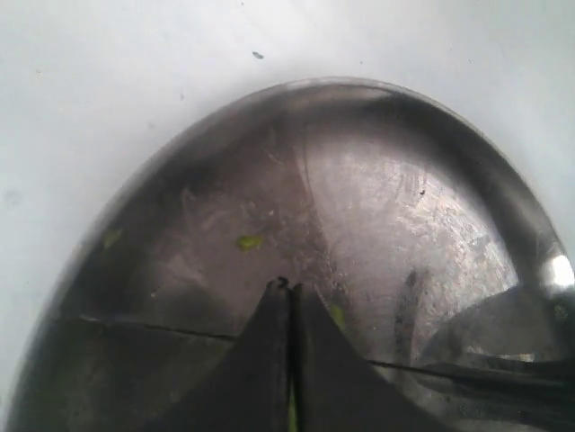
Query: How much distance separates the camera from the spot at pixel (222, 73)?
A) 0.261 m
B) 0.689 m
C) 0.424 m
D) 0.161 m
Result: D
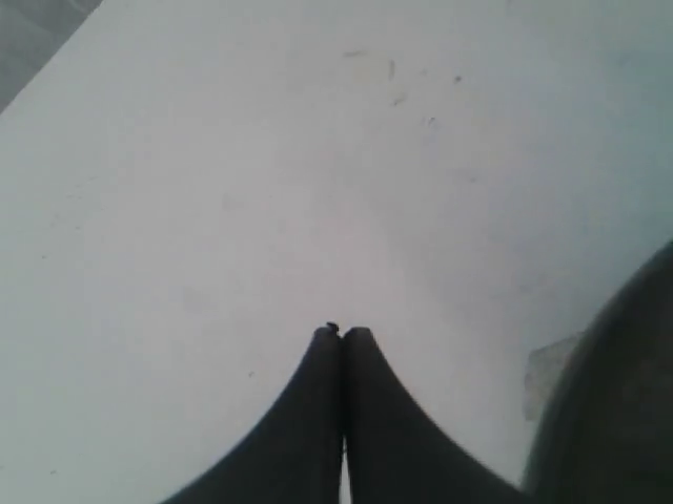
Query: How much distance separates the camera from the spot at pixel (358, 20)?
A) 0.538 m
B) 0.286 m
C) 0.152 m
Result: B
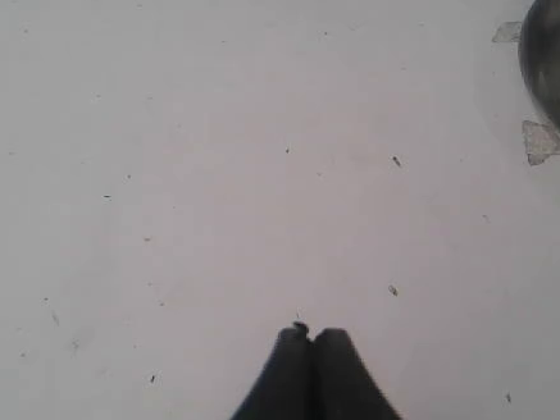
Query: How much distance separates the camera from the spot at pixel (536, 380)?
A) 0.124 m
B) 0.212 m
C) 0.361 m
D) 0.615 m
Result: B
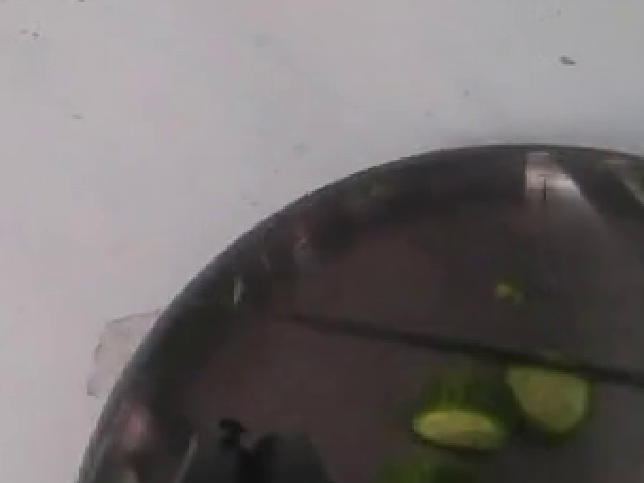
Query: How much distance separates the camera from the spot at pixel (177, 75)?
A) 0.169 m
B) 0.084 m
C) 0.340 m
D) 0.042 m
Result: C
